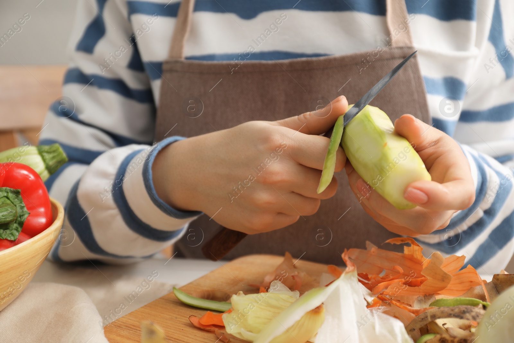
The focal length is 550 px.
What depth does the camera see the shirt cuff at (150, 181) at? I need it in mm.
Somewhere near 416 mm.

Now find how far the knife at (237, 236) is from the shirt cuff at (150, 181). I need it in mm.
Somewhere around 78 mm.

Please give distance of the surface at (90, 103) from the surface at (483, 144). I need it in mm.
Approximately 373 mm.

Report the depth value at the surface at (90, 103). I need it in mm.
Looks like 532 mm.

Please identify which of the surface at (483, 144) and the surface at (368, 267) is nearest the camera.
The surface at (368, 267) is nearer.

what is distance of the knife at (237, 236) to the camera
I need it in mm.
About 426 mm.

What is the true 3D distance from the surface at (423, 69) to the surface at (368, 267)? I need it in mm.
My estimate is 198 mm.

